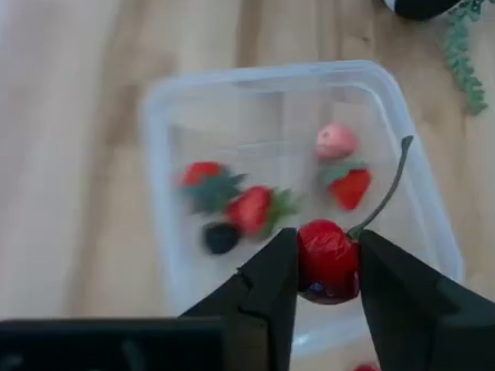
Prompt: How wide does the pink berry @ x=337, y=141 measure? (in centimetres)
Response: 3.4 centimetres

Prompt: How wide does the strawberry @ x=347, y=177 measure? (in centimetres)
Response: 3.5 centimetres

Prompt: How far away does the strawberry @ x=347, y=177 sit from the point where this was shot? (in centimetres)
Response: 29.9 centimetres

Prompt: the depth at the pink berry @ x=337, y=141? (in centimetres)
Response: 30.2 centimetres

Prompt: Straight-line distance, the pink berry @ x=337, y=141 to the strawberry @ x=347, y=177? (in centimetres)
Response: 3.2 centimetres

